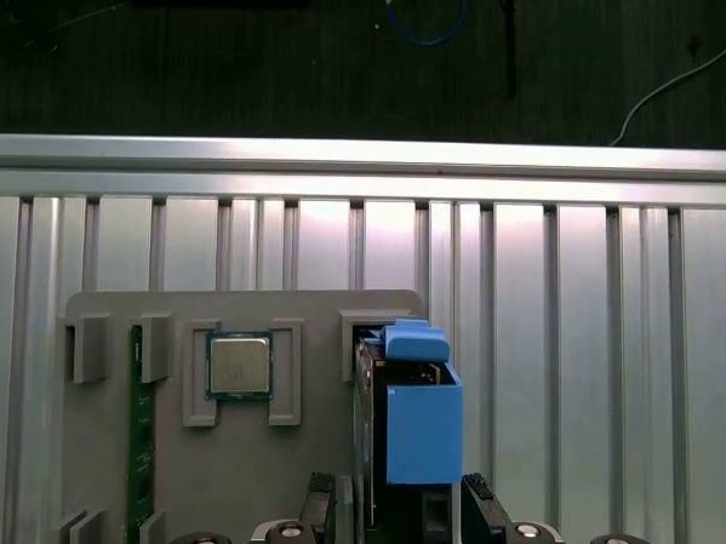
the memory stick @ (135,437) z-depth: 248 mm.
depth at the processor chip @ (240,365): 262 mm.
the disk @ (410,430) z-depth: 126 mm.
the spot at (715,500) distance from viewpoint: 282 mm.
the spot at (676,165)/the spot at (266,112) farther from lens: The spot at (266,112).
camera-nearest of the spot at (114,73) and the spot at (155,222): The spot at (155,222).
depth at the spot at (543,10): 1177 mm.
